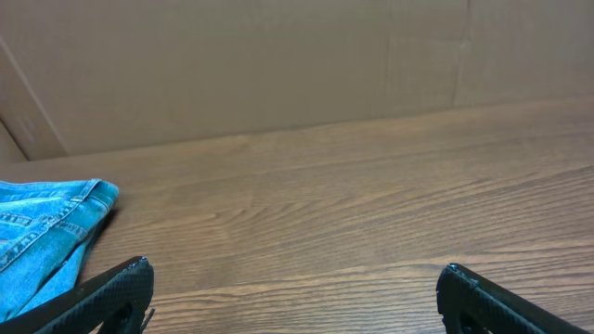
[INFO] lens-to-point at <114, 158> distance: 58.0 centimeters
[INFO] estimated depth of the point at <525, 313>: 6.3 centimeters
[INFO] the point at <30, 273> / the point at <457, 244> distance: 42.8 centimeters
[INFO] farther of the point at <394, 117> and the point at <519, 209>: the point at <394, 117>
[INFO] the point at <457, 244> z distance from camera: 31.5 centimeters
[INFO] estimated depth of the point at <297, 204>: 39.8 centimeters
